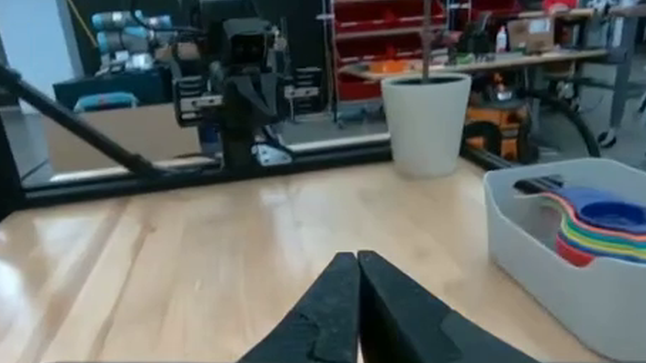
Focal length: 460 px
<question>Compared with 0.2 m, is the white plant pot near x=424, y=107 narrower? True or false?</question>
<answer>True.</answer>
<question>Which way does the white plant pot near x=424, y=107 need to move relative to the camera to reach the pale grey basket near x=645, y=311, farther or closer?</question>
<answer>closer</answer>
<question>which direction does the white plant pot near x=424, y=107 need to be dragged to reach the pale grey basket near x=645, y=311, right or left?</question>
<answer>right</answer>
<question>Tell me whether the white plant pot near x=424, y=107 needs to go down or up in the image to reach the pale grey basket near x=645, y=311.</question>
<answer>down</answer>
